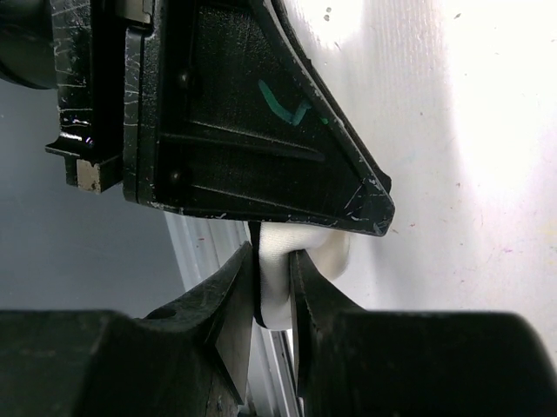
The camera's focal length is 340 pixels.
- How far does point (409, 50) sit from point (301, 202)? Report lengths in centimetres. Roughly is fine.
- ~17 centimetres
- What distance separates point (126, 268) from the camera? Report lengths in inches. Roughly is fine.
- ~15 inches
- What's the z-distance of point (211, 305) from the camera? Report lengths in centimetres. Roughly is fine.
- ~8 centimetres
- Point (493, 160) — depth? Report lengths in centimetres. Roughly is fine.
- ~23 centimetres
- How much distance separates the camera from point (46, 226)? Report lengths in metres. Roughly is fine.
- ~0.42 metres
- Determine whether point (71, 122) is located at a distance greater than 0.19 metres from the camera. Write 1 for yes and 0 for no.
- 0
